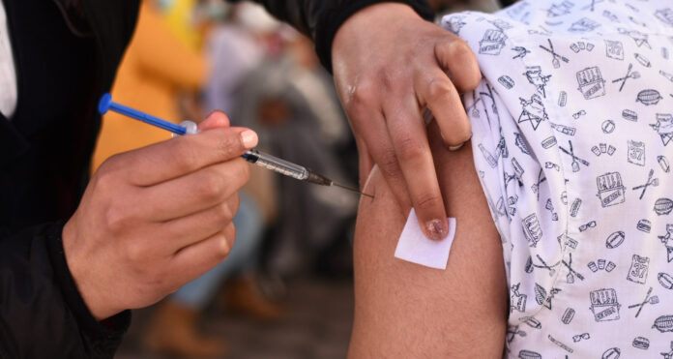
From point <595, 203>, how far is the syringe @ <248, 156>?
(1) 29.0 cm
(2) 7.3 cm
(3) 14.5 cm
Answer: 3
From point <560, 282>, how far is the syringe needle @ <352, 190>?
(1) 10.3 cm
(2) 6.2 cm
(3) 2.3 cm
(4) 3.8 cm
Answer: 1
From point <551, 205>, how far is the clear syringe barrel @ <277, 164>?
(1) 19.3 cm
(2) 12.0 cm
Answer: 2
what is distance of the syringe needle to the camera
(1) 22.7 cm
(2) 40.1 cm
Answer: 2
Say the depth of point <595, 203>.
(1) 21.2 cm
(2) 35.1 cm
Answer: 2
